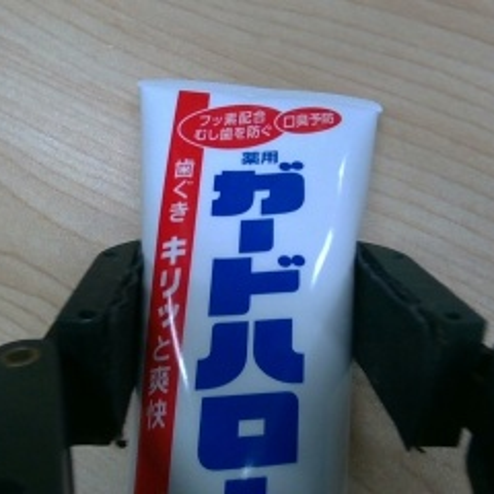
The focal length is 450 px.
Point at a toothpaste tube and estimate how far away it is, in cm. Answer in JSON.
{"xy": [258, 153], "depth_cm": 8.9}
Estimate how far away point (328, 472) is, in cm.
7.8
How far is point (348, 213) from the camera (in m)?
0.087
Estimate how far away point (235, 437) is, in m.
0.075
